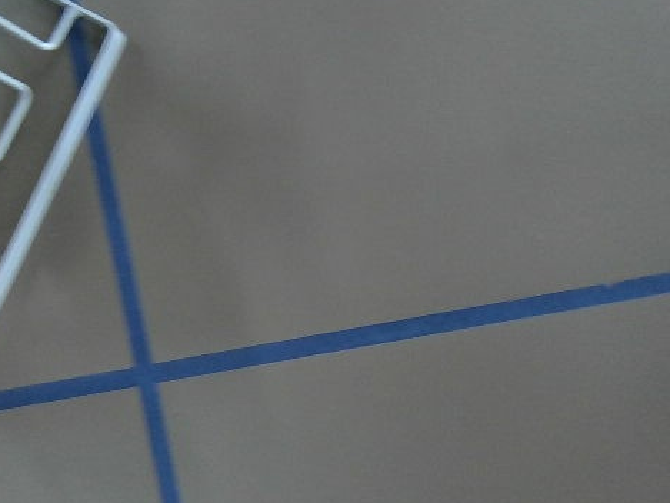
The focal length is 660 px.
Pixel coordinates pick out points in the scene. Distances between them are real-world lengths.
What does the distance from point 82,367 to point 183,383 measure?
0.05 metres

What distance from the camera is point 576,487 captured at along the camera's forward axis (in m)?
0.33

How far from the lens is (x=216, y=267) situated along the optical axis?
33.3 centimetres

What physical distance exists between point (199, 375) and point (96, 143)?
13.0 cm

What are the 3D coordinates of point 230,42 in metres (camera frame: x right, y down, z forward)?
(-0.053, -0.106, 0.336)

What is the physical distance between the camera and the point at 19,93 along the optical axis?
13.27 inches

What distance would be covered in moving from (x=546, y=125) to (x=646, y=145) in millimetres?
48

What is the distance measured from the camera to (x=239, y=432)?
1.085 feet

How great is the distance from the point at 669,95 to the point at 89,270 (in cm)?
30.0

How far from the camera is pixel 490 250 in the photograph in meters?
0.33

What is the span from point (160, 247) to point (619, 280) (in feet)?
0.74

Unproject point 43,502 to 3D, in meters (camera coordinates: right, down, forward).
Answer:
(-0.149, 0.128, 0.333)

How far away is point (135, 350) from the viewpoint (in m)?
0.33

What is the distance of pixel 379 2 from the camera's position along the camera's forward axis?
33.4cm

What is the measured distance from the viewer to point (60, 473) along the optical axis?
0.33 m

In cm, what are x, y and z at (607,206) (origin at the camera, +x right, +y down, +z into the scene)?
(13.2, -2.2, 32.8)

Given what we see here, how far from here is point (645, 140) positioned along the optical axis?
0.33 m

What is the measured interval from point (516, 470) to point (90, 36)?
0.30 meters
